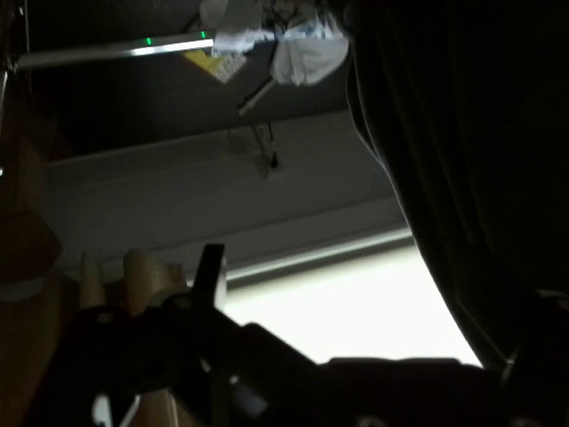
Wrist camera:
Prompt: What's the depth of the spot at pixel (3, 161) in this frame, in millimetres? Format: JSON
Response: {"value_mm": 1143}

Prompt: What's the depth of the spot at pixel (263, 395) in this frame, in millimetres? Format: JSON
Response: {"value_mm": 81}

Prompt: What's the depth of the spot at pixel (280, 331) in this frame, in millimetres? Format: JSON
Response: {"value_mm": 1316}

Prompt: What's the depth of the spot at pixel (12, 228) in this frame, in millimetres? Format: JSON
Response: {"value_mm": 1077}

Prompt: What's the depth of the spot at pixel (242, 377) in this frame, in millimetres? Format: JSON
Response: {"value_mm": 85}

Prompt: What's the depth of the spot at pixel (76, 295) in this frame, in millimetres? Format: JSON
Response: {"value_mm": 1173}

